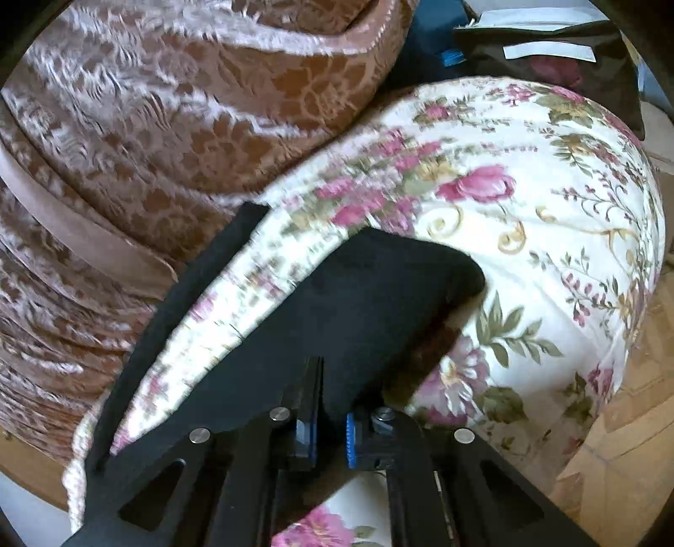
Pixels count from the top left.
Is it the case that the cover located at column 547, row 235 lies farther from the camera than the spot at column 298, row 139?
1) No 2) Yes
1) No
